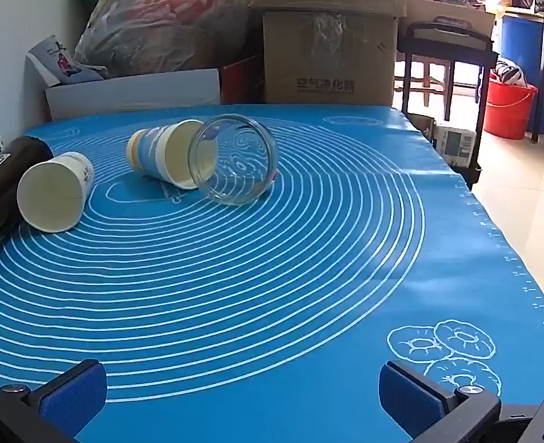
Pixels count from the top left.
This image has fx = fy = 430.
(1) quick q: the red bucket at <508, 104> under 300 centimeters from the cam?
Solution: yes
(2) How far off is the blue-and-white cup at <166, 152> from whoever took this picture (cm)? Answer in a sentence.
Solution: The blue-and-white cup at <166, 152> lies at roughly 39.6 centimeters from the camera.
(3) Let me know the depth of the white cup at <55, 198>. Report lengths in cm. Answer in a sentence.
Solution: In camera coordinates, the white cup at <55, 198> has a depth of 35.5 centimeters.
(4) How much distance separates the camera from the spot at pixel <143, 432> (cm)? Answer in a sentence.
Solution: The image puts the spot at pixel <143, 432> at a depth of 18.9 centimeters.
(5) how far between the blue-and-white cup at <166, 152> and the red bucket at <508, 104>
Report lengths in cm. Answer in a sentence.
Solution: The blue-and-white cup at <166, 152> and the red bucket at <508, 104> are 222.4 centimeters apart.
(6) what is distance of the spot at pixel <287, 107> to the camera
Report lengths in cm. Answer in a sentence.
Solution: The spot at pixel <287, 107> has a depth from the camera of 71.3 centimeters.
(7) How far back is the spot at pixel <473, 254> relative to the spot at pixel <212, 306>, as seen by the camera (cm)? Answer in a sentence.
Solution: Measured from the camera, the spot at pixel <473, 254> sits behind the spot at pixel <212, 306> by 4.7 centimeters.
